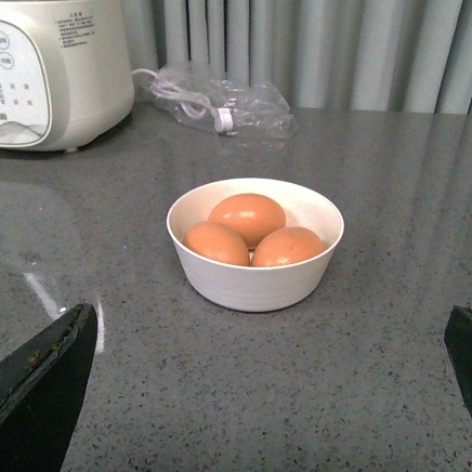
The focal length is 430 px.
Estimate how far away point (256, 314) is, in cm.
27.6
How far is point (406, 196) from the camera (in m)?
0.422
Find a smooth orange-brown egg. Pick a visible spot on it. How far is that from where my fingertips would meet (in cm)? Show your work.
Where the fingertips would meet: pixel (263, 318), depth ≈ 10.0 cm
Smooth orange-brown egg: pixel (291, 244), depth ≈ 26.8 cm
Ahead = object depth - fingertip depth = 26.8 - 10.0 = 16.8 cm
Right of the fingertips ≈ 3.1 cm
Down from the fingertips ≈ -0.9 cm
Distance = √(ahead² + right² + down²) = √(16.8² + 3.1² + (-0.9)²) = 17.1 cm
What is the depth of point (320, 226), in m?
0.309
